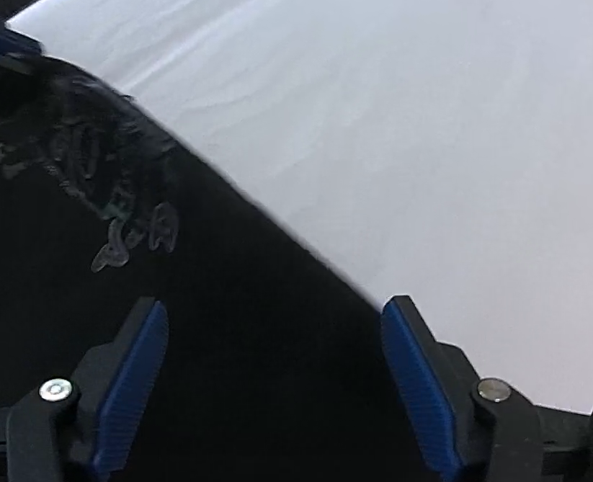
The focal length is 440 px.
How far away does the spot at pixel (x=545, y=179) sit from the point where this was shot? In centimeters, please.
24.0 centimeters
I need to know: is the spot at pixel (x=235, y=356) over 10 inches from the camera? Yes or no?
no
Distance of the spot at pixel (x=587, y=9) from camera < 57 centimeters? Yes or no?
yes
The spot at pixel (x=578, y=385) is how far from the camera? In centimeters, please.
19.0 centimeters
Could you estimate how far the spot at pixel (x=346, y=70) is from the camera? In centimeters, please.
26.6 centimeters
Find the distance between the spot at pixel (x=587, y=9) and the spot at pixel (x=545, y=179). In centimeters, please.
22.5 centimeters
